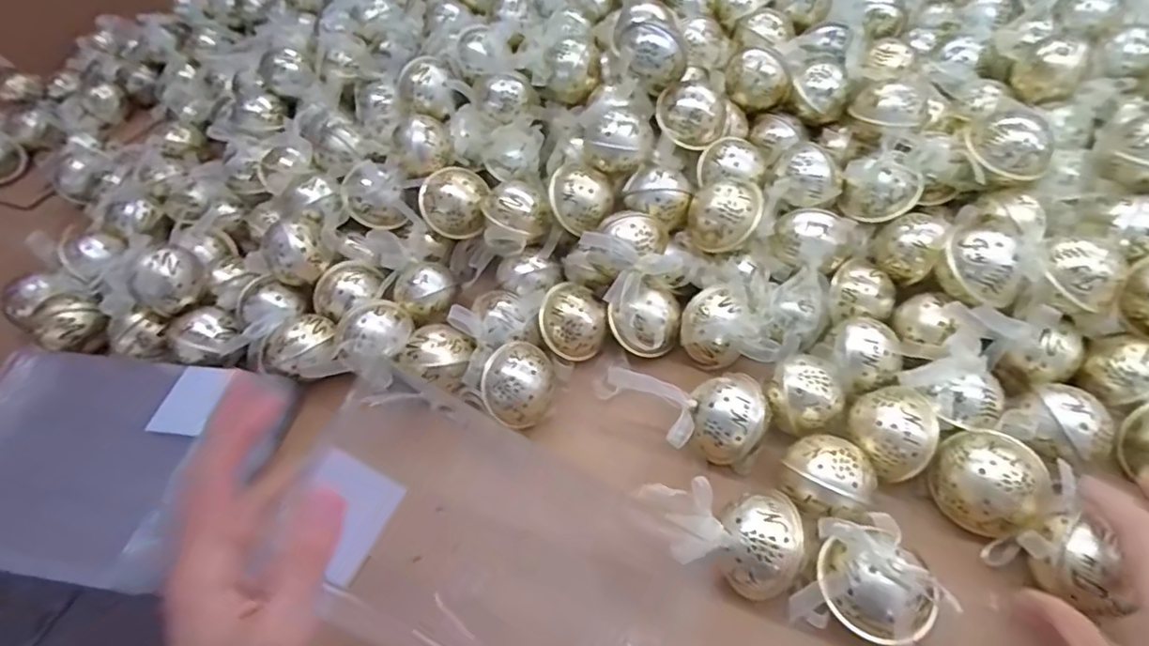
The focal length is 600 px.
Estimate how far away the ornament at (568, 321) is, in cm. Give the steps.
Endpoints: (572, 282), (572, 362)
True size ~ 6.3 cm
Apparent size = 362 - 282 = 80 px
Depth = focal length * true size / apparent size = 600 * 6.3 / 80 = 47.2 cm
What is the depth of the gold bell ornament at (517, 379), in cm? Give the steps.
Endpoints: (517, 340), (517, 430)
True size ~ 6.5 cm
Apparent size = 430 - 340 = 90 px
Depth = focal length * true size / apparent size = 600 * 6.5 / 90 = 43.3 cm
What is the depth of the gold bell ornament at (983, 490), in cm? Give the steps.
Endpoints: (928, 484), (1052, 484)
True size ~ 7.5 cm
Apparent size = 1052 - 928 = 124 px
Depth = focal length * true size / apparent size = 600 * 7.5 / 124 = 36.3 cm
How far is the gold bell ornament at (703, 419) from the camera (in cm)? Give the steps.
Endpoints: (607, 366), (765, 433)
True size ~ 11.3 cm
Apparent size = sqrt((765 - 607)**2 + (433 - 366)**2) = 172 px
Depth = focal length * true size / apparent size = 600 * 11.3 / 172 = 39.4 cm
